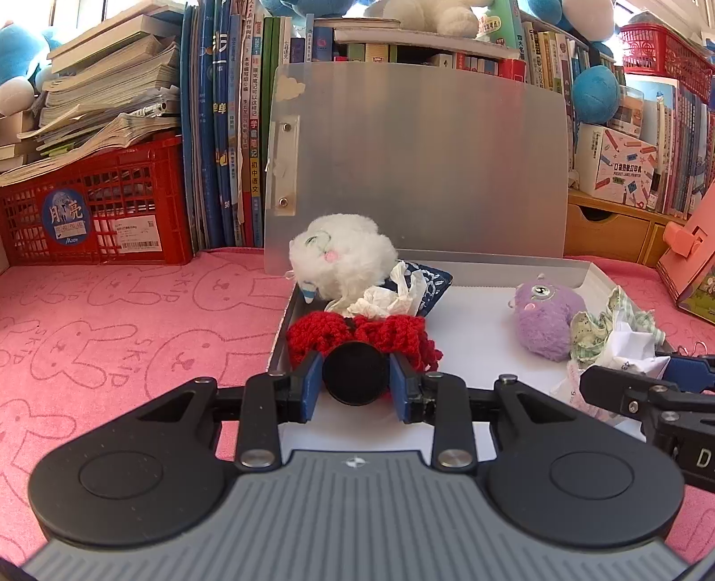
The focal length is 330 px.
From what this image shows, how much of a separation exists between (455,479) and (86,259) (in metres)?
0.460

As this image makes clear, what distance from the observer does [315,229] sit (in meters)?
0.249

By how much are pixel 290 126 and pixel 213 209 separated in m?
0.121

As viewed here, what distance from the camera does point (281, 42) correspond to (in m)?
0.272

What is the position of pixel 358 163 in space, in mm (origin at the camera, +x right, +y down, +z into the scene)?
(1, -113, 309)

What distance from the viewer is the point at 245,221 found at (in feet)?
1.116

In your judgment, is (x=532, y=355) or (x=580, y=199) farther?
(x=580, y=199)

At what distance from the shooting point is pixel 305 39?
10.66 inches

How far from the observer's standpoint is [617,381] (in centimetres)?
11.1

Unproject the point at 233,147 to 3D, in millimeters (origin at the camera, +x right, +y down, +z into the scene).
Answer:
(-124, -134, 302)

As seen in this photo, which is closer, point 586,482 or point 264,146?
point 586,482

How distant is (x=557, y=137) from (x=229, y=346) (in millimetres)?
374

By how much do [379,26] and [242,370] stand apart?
0.348m

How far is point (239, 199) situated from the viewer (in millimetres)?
327

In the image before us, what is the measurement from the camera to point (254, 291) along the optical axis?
0.291 meters

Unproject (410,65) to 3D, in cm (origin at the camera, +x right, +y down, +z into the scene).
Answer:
(5.3, -21.6, 28.2)

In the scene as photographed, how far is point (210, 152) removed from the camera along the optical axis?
30.2 cm

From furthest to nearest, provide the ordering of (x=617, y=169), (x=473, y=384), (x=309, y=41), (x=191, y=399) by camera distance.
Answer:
1. (x=617, y=169)
2. (x=309, y=41)
3. (x=473, y=384)
4. (x=191, y=399)

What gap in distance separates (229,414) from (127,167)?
12.53 inches

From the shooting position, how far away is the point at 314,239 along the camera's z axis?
23.7cm

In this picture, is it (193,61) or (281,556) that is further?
(193,61)

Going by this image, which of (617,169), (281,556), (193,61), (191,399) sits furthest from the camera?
(617,169)

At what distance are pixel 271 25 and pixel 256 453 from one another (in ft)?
1.188
